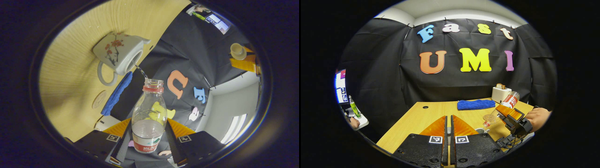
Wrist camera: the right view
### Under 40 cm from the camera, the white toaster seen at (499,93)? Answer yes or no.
No

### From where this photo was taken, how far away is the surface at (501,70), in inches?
26.4 in

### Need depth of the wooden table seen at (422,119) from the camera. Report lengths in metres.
0.425 m

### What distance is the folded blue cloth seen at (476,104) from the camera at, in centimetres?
57.7 cm

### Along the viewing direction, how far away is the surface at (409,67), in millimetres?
738 mm

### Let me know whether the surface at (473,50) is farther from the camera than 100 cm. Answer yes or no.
No

